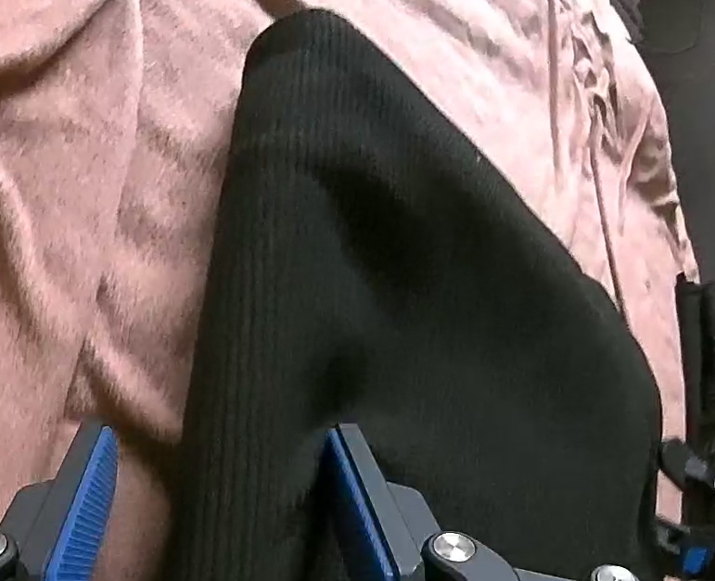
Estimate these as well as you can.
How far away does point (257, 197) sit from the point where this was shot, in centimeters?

13.2 cm

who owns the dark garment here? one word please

unknown

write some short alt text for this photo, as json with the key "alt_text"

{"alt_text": "a gripper with blue-lined fingers over a black ribbed piece of clothing on rumpled pinkish fabric"}

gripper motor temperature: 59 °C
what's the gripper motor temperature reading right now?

it's 59 °c

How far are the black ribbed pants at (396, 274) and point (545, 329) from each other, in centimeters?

7.4 cm

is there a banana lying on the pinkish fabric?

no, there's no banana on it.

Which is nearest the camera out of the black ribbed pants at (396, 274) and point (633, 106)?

The black ribbed pants at (396, 274)

